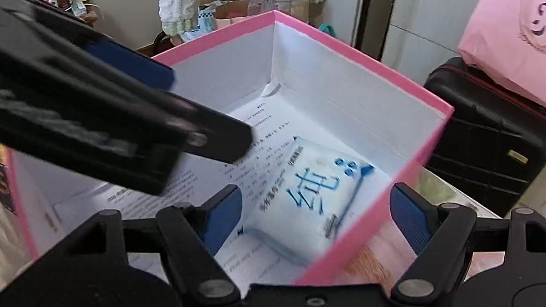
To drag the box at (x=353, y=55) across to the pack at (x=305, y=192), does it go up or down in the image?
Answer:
down
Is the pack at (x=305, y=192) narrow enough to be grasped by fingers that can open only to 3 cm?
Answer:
no
